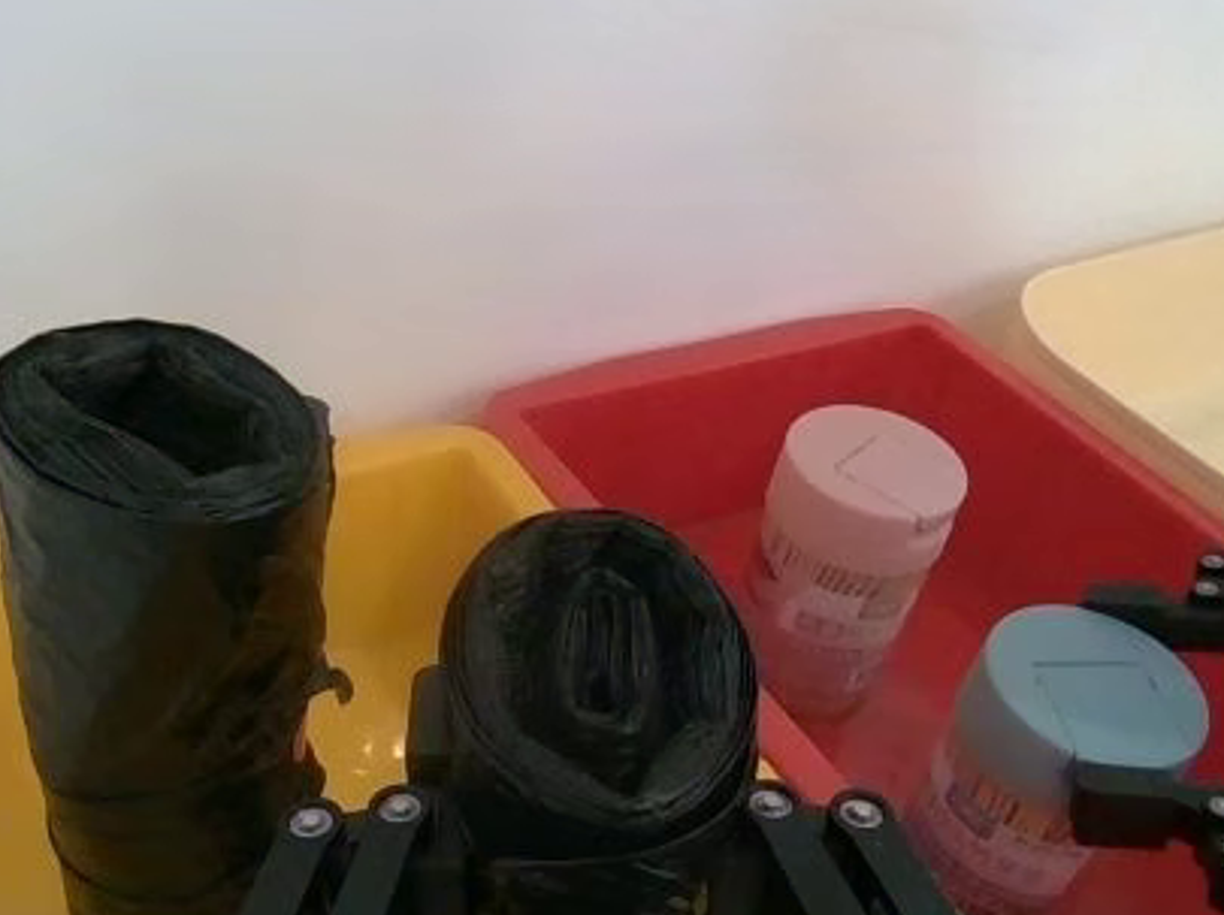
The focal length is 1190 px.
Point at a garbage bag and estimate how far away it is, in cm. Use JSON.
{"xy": [164, 481], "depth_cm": 16.2}
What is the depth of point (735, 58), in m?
0.321
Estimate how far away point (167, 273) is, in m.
0.281
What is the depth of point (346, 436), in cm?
34.6
